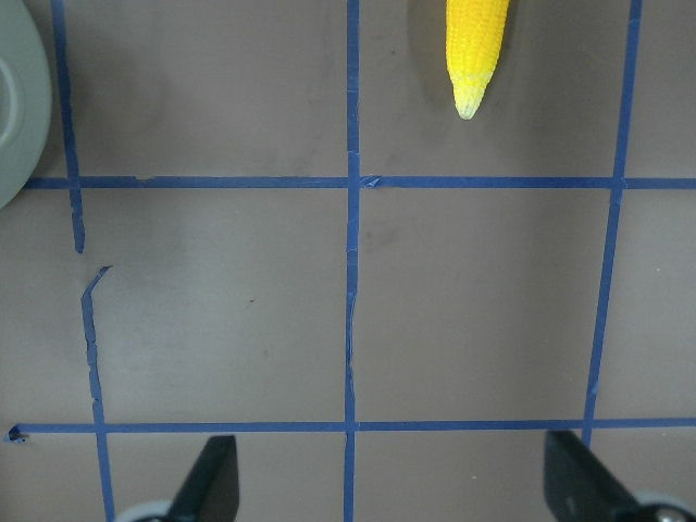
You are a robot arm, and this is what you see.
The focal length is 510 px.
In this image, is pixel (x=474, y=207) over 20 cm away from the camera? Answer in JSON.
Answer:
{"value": true}
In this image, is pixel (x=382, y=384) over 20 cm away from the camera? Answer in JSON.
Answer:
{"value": true}
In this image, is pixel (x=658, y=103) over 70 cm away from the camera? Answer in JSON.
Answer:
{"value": false}
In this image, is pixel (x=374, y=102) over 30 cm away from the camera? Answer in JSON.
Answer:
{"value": true}
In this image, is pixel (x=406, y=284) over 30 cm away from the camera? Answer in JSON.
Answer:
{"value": true}
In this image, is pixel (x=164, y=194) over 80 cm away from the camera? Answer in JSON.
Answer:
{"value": false}
